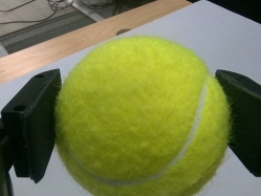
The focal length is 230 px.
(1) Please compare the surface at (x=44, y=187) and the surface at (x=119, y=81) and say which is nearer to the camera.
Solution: The surface at (x=119, y=81).
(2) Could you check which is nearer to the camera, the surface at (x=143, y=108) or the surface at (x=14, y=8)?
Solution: The surface at (x=143, y=108).
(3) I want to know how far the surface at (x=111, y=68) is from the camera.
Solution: 0.080 m.
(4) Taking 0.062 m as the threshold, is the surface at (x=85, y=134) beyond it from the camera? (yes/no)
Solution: Yes.
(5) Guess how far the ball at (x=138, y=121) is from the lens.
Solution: 0.074 m.
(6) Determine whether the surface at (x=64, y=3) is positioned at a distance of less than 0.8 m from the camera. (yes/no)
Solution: No.
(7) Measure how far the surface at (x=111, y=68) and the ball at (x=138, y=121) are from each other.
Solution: 0.021 m.
